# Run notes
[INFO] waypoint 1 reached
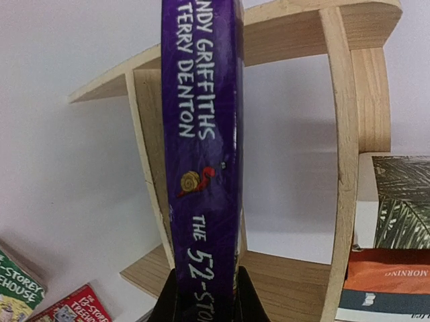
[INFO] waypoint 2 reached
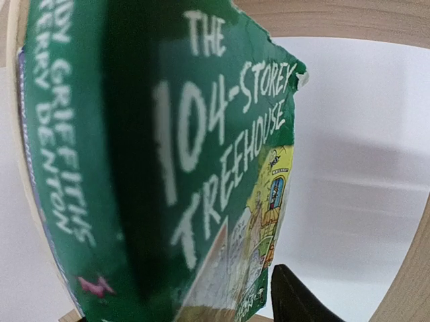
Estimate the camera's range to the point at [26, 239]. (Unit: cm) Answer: about 22.2 cm
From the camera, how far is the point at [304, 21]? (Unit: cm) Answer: about 13.9 cm
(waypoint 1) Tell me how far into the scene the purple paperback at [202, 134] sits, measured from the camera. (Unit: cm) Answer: about 6.2 cm
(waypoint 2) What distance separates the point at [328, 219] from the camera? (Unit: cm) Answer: about 35.7 cm
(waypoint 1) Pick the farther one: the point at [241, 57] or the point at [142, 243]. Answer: the point at [142, 243]
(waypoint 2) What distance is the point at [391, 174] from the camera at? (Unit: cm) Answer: about 28.6 cm
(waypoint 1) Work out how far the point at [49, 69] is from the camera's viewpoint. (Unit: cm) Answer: about 32.3 cm
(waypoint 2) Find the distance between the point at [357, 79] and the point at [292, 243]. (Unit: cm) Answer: about 31.0 cm
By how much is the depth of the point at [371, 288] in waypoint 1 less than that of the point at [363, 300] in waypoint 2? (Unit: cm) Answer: 19.5 cm
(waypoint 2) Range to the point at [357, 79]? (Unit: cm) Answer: about 28.1 cm
